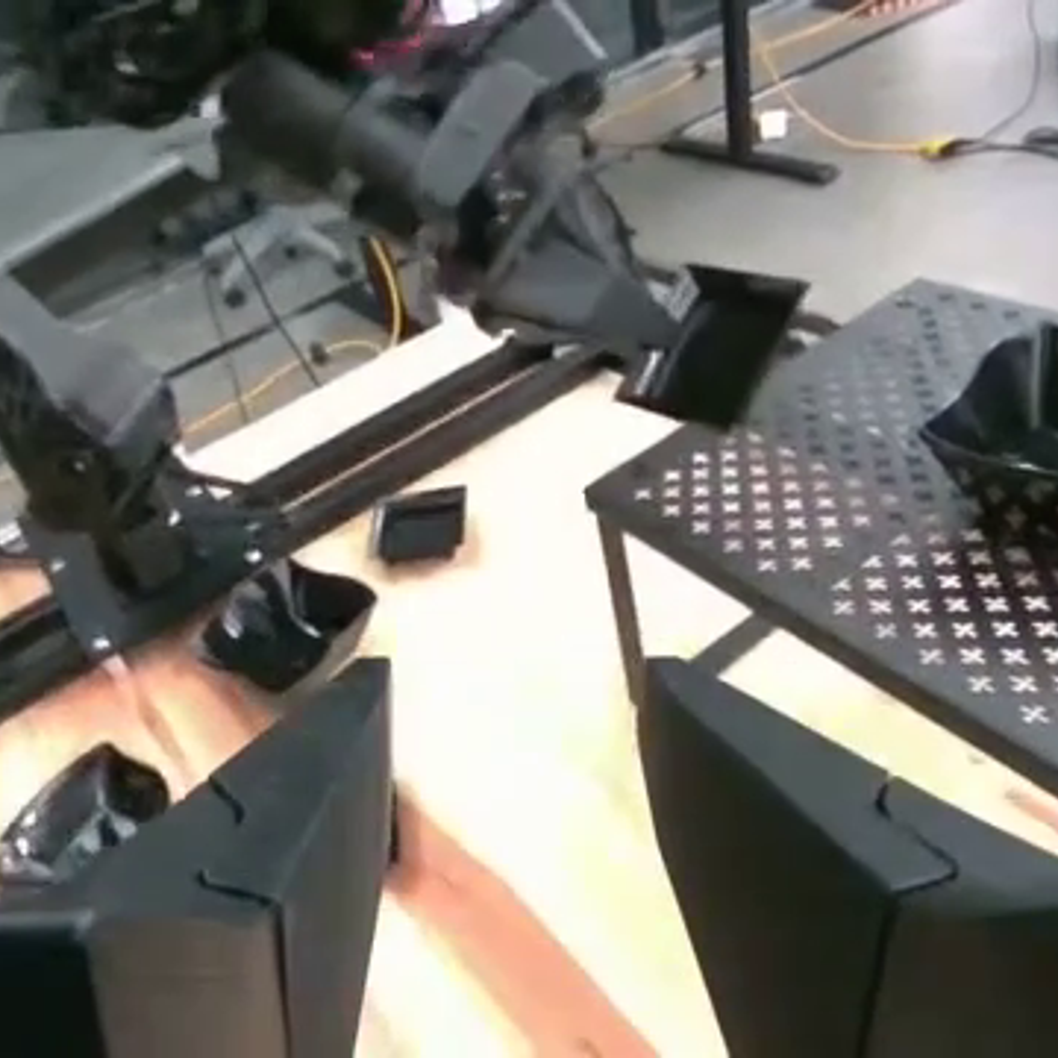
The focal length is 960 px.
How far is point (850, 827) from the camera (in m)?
0.066
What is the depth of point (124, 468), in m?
0.549
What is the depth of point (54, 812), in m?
0.474
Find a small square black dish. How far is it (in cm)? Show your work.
Location: (415, 530)
Edges: (374, 526), (462, 526)
Apparent span = 462 - 374 = 88 px
True span ≈ 5.9 cm
Depth = focal length * true span / apparent span = 960 * 5.9 / 88 = 64.4 cm
